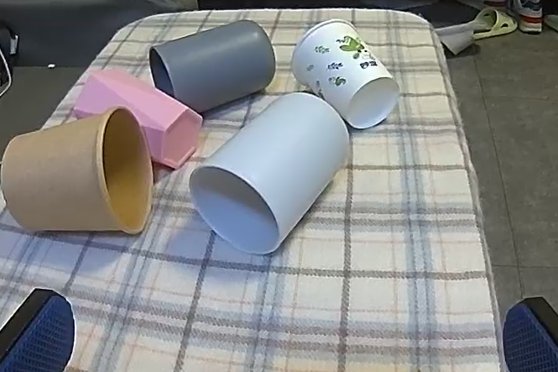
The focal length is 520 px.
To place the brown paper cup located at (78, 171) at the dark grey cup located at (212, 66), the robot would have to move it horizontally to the right in the image.
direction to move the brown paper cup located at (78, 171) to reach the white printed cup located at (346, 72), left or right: right
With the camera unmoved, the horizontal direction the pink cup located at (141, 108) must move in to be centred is right.
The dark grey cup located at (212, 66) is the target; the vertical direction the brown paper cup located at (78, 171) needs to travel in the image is up.
